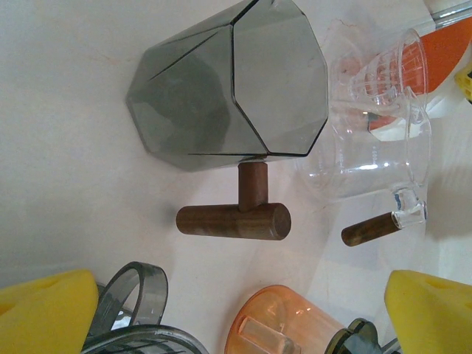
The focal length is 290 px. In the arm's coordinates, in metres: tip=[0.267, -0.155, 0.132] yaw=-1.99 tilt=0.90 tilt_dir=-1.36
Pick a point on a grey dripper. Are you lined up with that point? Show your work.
Grey dripper: pixel (228, 81)
Where the gripper would land if lowered straight down: (105, 239)
Error right in the picture ≈ 0.017 m
Error up in the picture ≈ 0.077 m
Picture right, in the arm's axes = (cos(yaw), sin(yaw)) = (cos(-1.99), sin(-1.99)) = (-0.407, -0.913)
Picture up, in the arm's axes = (-sin(yaw), cos(yaw)) = (0.913, -0.407)
Move = error right · picture right + error up · picture up = 0.017 · (-0.407, -0.913) + 0.077 · (0.913, -0.407) = (0.063, -0.047) m
Goal = tip + move = (0.267, -0.155) + (0.063, -0.047) = (0.330, -0.202) m
Length of the move = √(0.063² + (-0.047)²) = 0.079 m
Lined up (within 0.02 m)? 0.079 ≥ 0.02, so no
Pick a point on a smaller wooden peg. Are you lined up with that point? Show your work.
Smaller wooden peg: pixel (371, 228)
Where the gripper would land if lowered straight down: (105, 239)
Error right in the picture ≈ 0.247 m
Error up in the picture ≈ -0.016 m (measured in the arm's xy plane; from this camera angle, the point appears above the landing spot)
Picture right, in the arm's axes = (cos(yaw), sin(yaw)) = (cos(-1.99), sin(-1.99)) = (-0.407, -0.913)
Picture up, in the arm's axes = (-sin(yaw), cos(yaw)) = (0.913, -0.407)
Move = error right · picture right + error up · picture up = 0.247 · (-0.407, -0.913) + (-0.016) · (0.913, -0.407) = (-0.115, -0.219) m
Goal = tip + move = (0.267, -0.155) + (-0.115, -0.219) = (0.152, -0.374) m
Length of the move = √((-0.115)² + (-0.219)²) = 0.247 m
Lined up (within 0.02 m)? 0.247 ≥ 0.02, so no
